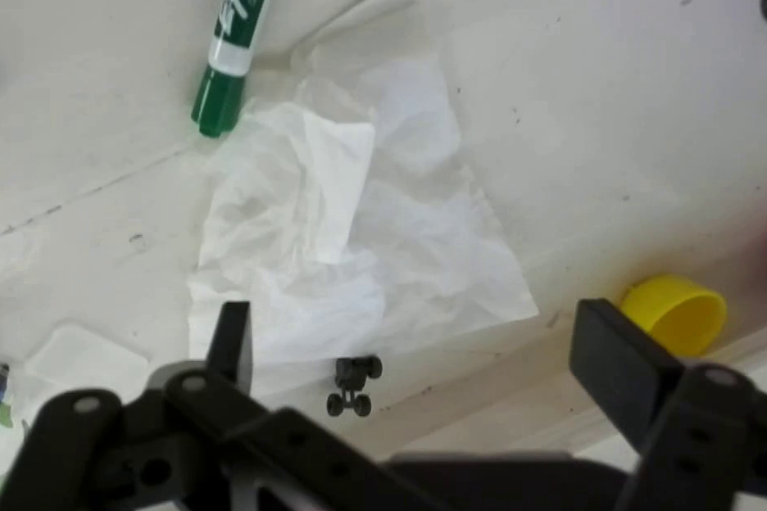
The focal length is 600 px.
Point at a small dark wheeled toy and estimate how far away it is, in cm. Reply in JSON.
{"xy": [354, 386], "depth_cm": 35.4}
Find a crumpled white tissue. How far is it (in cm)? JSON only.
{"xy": [340, 214], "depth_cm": 29.3}
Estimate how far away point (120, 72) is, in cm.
23.9
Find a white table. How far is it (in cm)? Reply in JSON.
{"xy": [86, 50], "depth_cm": 23.1}
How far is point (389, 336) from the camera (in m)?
0.353
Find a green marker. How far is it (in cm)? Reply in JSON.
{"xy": [238, 34], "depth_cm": 22.6}
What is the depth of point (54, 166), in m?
0.252
